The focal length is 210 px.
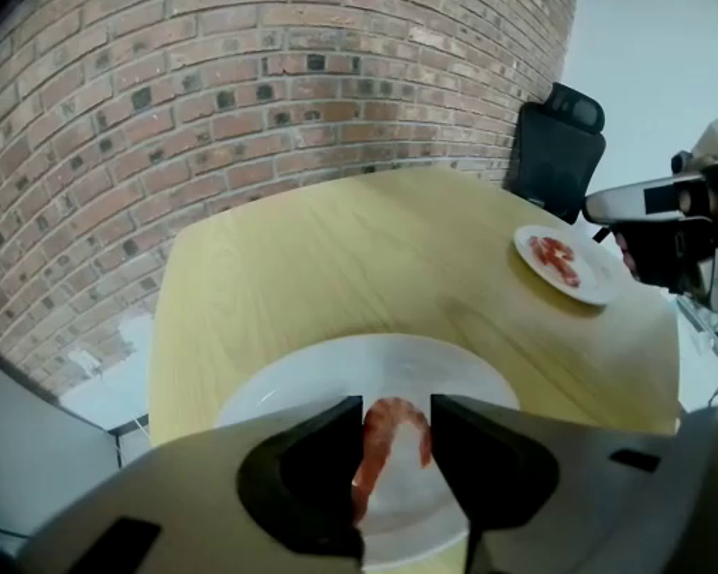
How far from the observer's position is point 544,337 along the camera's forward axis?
0.138m

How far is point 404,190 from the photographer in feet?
1.175

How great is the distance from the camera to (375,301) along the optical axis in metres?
0.182

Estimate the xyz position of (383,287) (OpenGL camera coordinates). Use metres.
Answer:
(0.022, -0.001, -0.193)

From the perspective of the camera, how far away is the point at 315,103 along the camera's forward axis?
0.430 meters

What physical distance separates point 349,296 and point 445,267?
0.337 feet

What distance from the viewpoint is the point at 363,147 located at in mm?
560

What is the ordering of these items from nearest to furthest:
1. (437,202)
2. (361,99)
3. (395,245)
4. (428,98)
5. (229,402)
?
(229,402), (395,245), (437,202), (361,99), (428,98)

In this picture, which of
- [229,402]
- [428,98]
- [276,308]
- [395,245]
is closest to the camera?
[229,402]

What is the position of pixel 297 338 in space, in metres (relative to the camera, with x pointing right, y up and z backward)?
(-0.048, -0.039, -0.162)

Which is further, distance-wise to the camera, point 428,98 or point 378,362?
point 428,98

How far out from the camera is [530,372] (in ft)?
0.396

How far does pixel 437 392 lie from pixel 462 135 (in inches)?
35.89

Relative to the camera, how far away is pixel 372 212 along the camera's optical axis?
0.977 feet

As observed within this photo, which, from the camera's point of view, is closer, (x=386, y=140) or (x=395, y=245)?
(x=395, y=245)

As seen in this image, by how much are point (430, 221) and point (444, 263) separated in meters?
0.093

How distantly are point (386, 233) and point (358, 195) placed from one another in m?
0.129

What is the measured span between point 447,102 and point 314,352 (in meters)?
0.836

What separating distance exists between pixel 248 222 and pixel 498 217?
38.6 cm

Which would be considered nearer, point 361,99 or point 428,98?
point 361,99

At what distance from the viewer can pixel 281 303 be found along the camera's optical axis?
18.8 cm

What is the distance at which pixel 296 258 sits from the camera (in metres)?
0.233

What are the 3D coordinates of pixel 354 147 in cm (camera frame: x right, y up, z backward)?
(-2.5, 39.5, -54.8)
